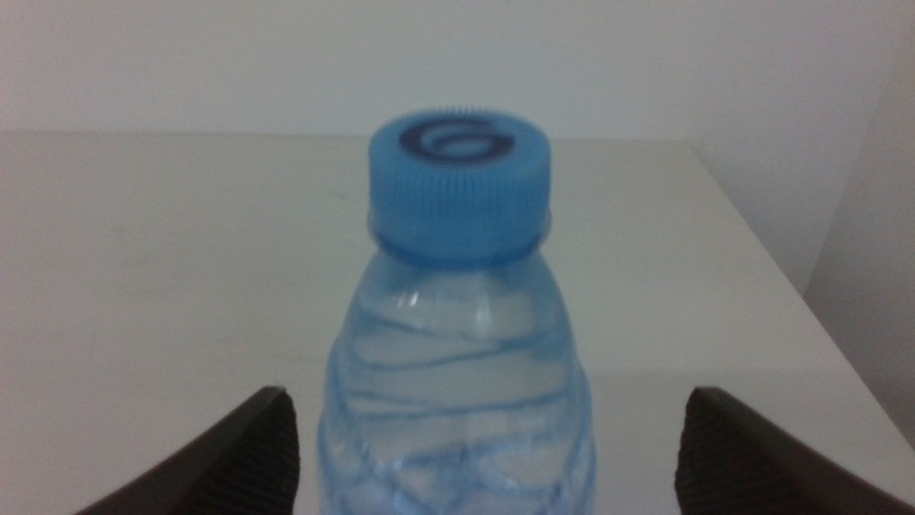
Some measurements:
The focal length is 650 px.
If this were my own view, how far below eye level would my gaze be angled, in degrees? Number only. 33
